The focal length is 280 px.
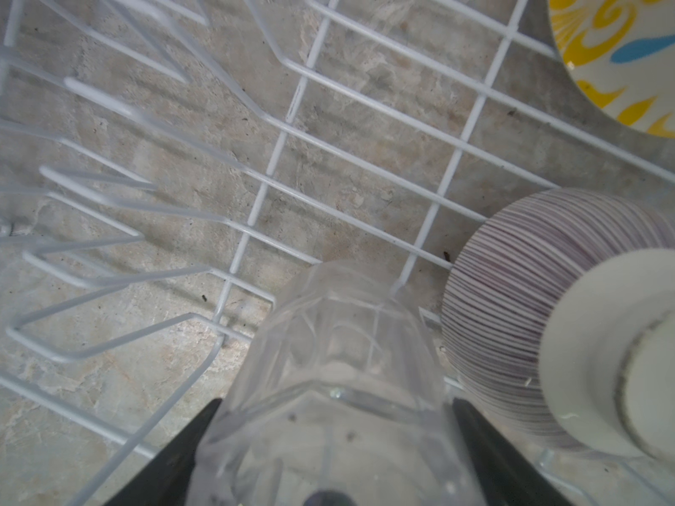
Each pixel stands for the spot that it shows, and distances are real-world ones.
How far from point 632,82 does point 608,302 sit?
0.087 metres

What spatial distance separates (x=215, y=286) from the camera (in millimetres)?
174

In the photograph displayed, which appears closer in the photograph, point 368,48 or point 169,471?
point 169,471

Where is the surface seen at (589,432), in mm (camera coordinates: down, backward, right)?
(56, -95, 84)

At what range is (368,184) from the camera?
0.163 meters

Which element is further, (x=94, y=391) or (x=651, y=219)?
(x=94, y=391)

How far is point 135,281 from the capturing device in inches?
6.90

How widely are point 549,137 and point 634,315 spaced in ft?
0.353

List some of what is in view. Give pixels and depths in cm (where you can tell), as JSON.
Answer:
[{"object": "clear glass cup", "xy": [340, 342]}, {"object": "striped bowl", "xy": [520, 281], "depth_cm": 10.6}]

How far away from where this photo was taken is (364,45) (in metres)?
0.154

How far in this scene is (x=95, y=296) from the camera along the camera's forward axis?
0.177 m

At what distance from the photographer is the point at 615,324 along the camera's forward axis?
0.283ft

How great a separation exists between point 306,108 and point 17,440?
0.934ft

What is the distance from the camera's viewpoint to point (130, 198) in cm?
17.0

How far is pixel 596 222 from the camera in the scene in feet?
0.332

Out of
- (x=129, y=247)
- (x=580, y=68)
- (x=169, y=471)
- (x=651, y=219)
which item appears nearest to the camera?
(x=169, y=471)

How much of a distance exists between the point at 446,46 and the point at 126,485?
0.205 metres

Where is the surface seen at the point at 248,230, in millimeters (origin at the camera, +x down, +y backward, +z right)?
(-10, -141, -44)
